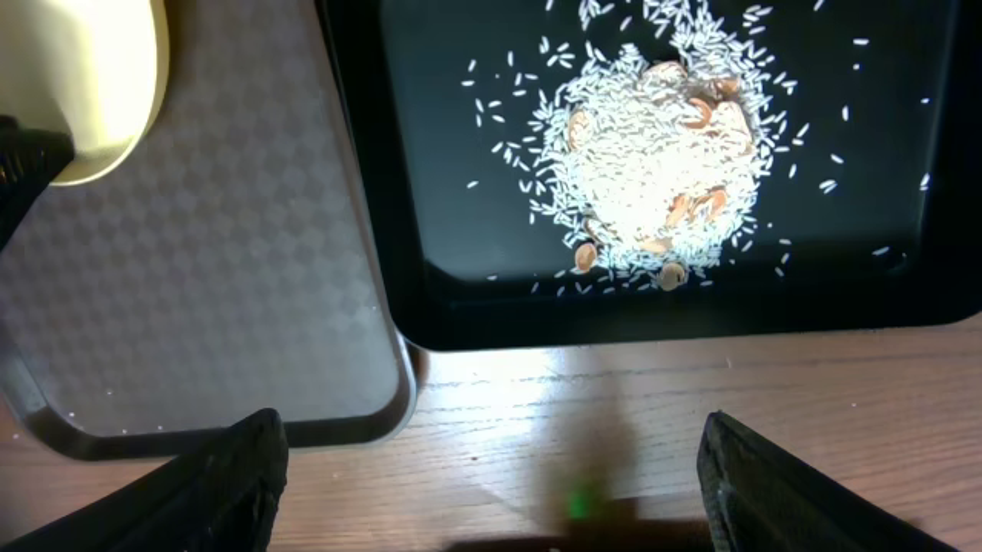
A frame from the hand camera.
Operator: Specify the displacement of the fingertips to the pale yellow plate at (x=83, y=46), resolved along the gripper's left-right, up-down and forward-back axes.
Robot: 217 millimeters left, 72 millimeters up and 217 millimeters forward
Operator: how much further forward from fingertips to the black tray at (x=454, y=235)
Robot: 184 millimeters
Operator: How far left or right should I steer the arm to line up with the black tray at (x=454, y=235)?
Robot: 18 millimeters left
